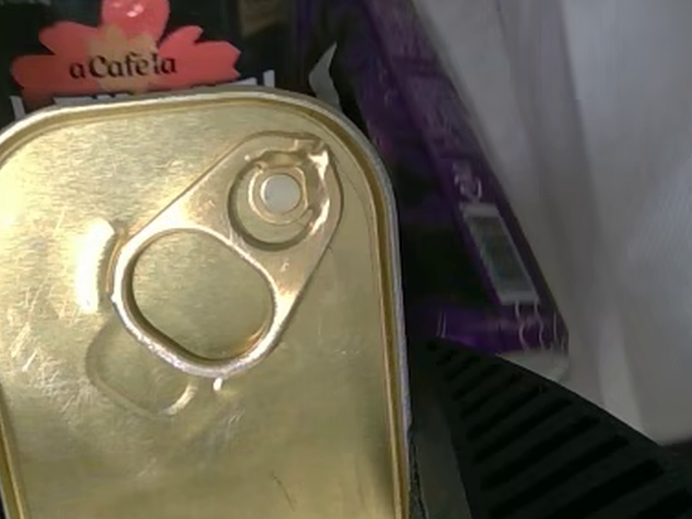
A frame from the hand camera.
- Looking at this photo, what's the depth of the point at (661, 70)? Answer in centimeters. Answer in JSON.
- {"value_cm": 29.2}
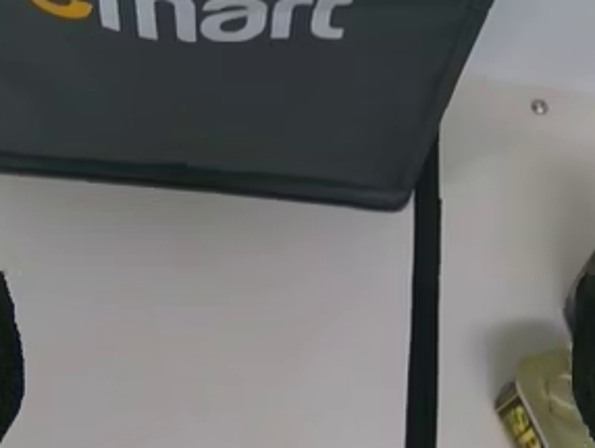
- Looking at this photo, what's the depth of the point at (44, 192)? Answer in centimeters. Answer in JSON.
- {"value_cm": 54.8}
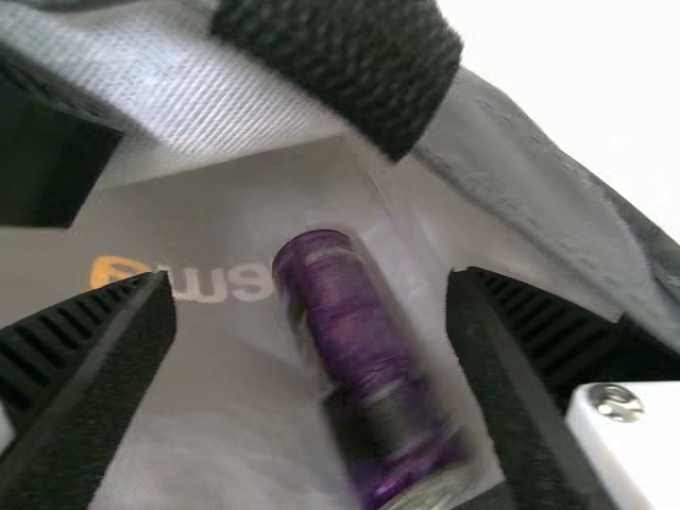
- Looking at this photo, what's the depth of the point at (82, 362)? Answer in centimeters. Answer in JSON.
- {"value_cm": 7.8}
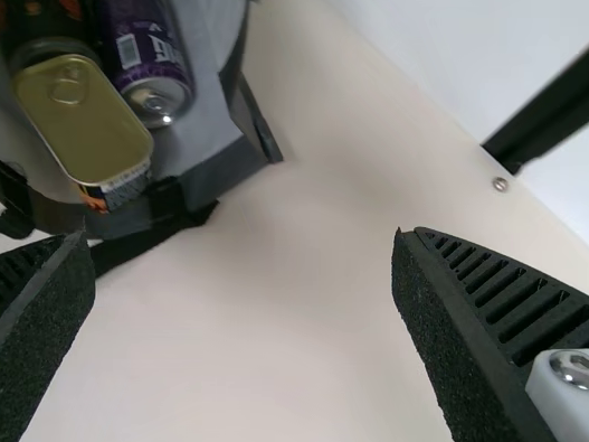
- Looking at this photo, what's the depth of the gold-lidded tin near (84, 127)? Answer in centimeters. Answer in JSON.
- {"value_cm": 27.0}
